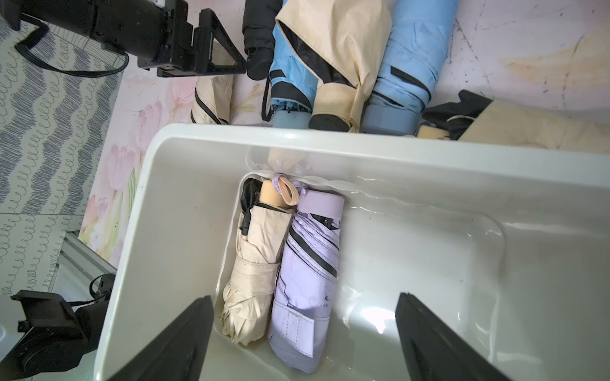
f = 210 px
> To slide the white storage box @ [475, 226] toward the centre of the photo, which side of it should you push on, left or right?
Right.
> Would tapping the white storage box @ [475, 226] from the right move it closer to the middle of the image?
Yes.
